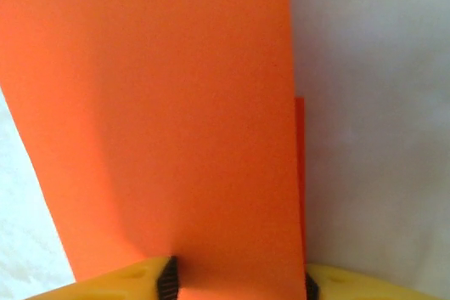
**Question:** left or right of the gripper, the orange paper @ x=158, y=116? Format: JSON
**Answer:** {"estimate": "left"}

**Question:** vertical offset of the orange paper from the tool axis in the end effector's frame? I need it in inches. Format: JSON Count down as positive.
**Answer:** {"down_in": -1.8}

